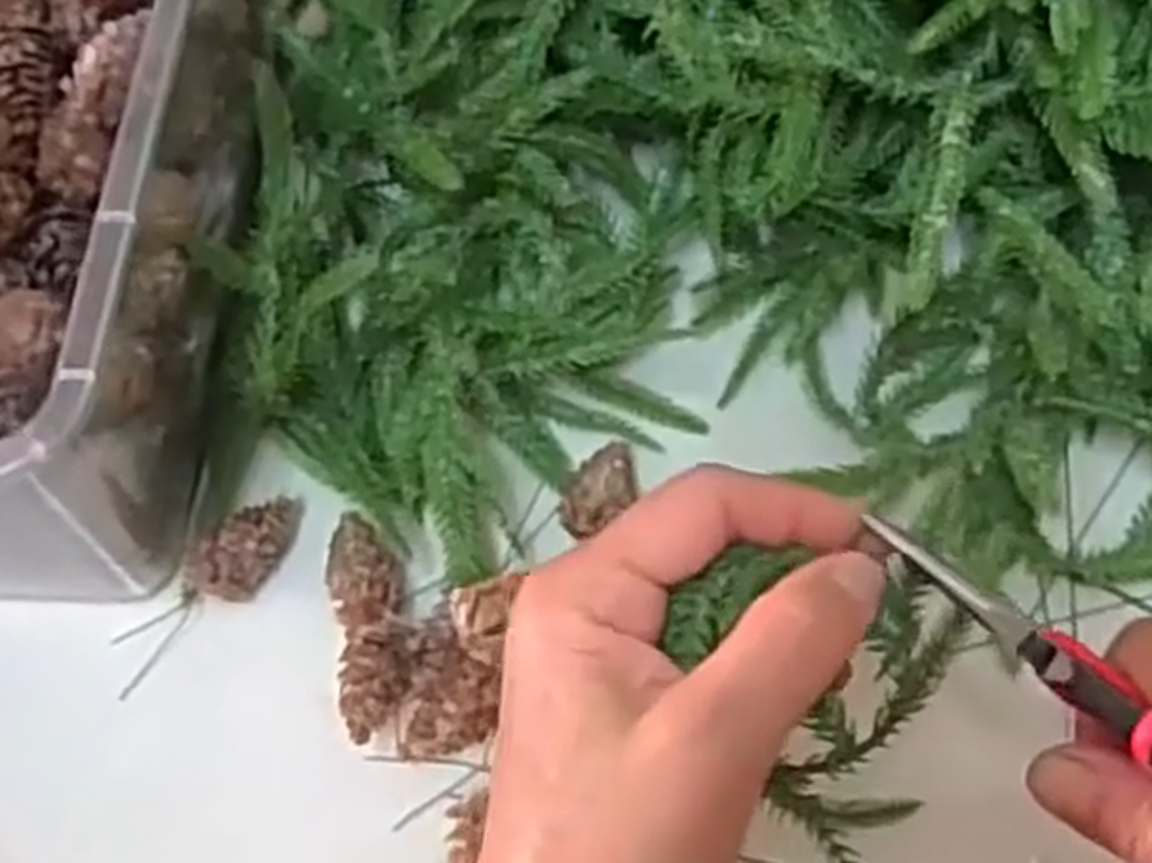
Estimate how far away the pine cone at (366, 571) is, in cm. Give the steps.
Opposite edges: (353, 512), (353, 630)
True span ≈ 3.7 cm
Span in the image = 630 - 512 = 118 px
Focal length ≈ 1330 px
Distance from the camera = focal length · true span / span in the image = 1330 · 3.7 / 118 = 41.7 cm
